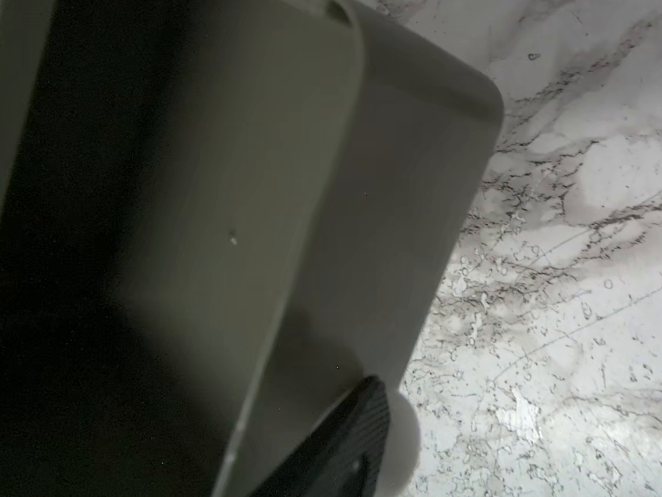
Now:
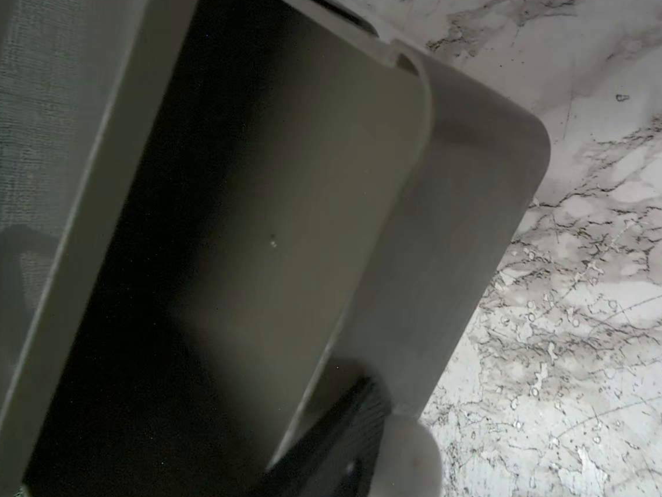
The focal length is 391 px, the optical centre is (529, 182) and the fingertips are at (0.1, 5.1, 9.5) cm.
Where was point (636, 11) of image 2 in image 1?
out of view
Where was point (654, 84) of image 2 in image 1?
[561, 40]
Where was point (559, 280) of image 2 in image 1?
[487, 234]
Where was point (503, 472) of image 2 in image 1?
[447, 421]
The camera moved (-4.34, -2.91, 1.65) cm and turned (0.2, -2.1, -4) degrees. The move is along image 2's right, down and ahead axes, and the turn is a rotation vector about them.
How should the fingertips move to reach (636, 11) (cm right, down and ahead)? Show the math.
Match in image 1: out of view, so can't triangulate
Depth ≈ 26.3 cm
Right of the camera ≈ 7.2 cm
Down from the camera ≈ -10.7 cm
Offset = (right, down, depth) - fingertips = (7.2, -10.7, 26.3) - (0.1, 5.1, 9.5) = (7.1, -15.8, 16.8) cm
Between the fingers? no
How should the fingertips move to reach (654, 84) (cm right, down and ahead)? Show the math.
Match in image 1: (561, 40)
Lens distortion: small
Corrected for the turn = (561, 40) rotated by (-0.2, 2.1, 4) degrees = (585, 44)
Disparity in x = 585 - 654 = -69 px
Pixels from centre = 585 - 529 = 56 px
Depth = (focal length × move right - pixels from centre × move ahead) / disparity = (391 × (-4.34) - 56 × 1.65) / (-69) = (-1696.94 - 92.4) / (-69) = -1789.34 / (-69) = 25.9 cm
Right of the camera ≈ 8.3 cm
Down from the camera ≈ -6.1 cm
Offset = (right, down, depth) - fingertips = (8.3, -6.1, 25.9) - (0.1, 5.1, 9.5) = (8.2, -11.2, 16.4) cm
Between the fingers? no
